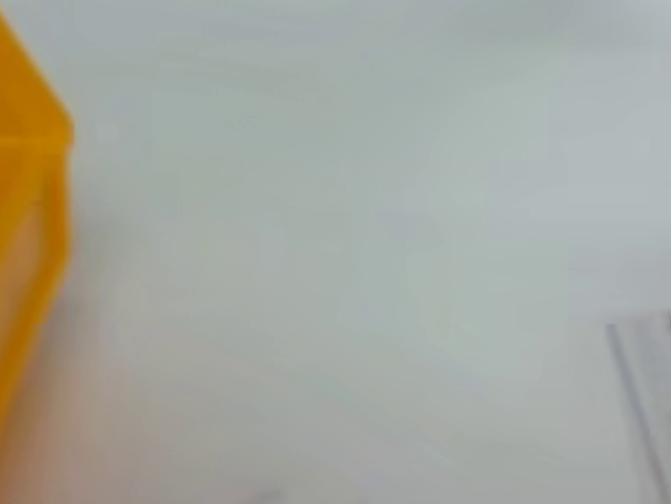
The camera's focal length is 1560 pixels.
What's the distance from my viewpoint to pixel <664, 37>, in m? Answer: about 0.640 m
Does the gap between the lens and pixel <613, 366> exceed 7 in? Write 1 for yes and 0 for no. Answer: 1
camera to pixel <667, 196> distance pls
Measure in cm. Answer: about 52.3 cm
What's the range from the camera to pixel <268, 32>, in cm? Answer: about 64.6 cm
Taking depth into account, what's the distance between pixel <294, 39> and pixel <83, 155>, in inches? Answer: about 5.1 in
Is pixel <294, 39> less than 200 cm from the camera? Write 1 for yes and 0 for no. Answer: 1
